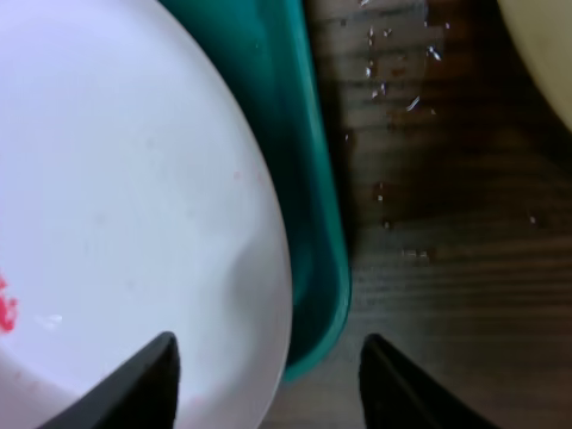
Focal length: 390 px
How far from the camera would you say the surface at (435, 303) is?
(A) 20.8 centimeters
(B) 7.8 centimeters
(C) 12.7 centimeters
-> C
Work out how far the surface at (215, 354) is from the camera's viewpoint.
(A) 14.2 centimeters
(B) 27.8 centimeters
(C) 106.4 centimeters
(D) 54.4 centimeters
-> A
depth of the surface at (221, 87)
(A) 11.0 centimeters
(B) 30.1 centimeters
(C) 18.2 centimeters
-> A
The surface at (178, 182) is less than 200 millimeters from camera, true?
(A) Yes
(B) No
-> A
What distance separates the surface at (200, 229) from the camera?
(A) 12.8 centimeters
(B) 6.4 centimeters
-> A
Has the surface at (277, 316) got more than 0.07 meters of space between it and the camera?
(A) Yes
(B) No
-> A
